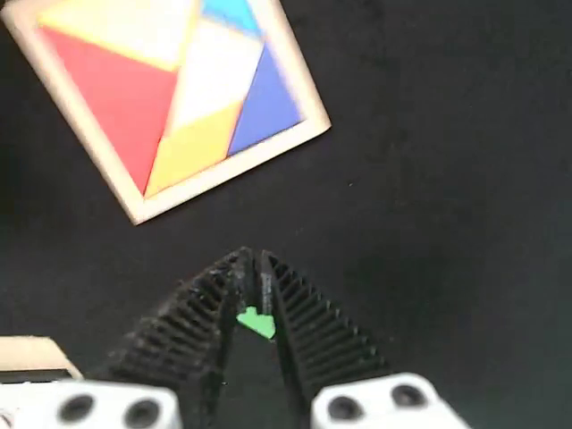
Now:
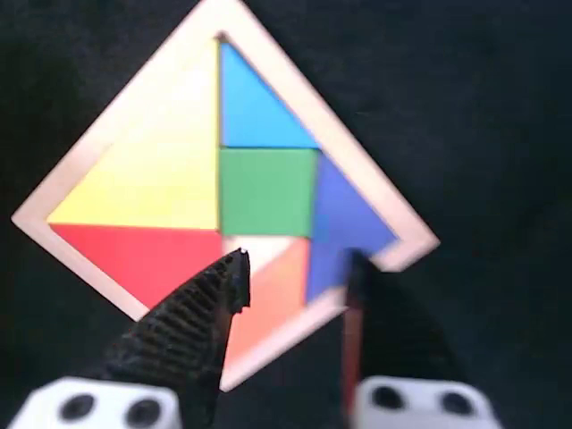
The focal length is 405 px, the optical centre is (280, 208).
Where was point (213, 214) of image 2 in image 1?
[178, 58]
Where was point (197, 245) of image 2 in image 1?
[156, 80]
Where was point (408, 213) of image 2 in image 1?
[316, 103]
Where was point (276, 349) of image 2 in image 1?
[192, 192]
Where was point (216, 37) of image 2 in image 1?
out of view
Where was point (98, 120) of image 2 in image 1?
out of view
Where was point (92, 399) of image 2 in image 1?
on the gripper
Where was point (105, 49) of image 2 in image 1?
out of view
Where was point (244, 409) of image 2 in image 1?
[144, 254]
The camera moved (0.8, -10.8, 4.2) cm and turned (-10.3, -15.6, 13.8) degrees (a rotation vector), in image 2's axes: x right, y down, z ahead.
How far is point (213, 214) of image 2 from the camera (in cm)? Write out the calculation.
In image 1: (178, 58)
Lens distortion: small
Without the rotation = (178, 58) rotated by (10.3, 15.6, -13.8) degrees = (243, -5)
Shift in y = -5 − 214 = -219 px
Pixels from centre = -5 − 208 = -213 px
Depth = (focal length × move down − pixels from centre × move ahead) / shift = (405 × (-10.8) − (-213) × 4.2) / (-219) = (-4374 − (-894.6)) / (-219) = -3479.4 / (-219) = 15.9 cm
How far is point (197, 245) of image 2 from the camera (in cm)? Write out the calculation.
In image 1: (156, 80)
Lens distortion: small
Without the rotation = (156, 80) rotated by (10.3, 15.6, -13.8) degrees = (229, 26)
Shift in y = 26 − 245 = -219 px
Pixels from centre = 26 − 208 = -182 px
Depth = (focal length × move down − pixels from centre × move ahead) / shift = (405 × (-10.8) − (-182) × 4.2) / (-219) = (-4374 − (-764.4)) / (-219) = -3609.6 / (-219) = 16.5 cm
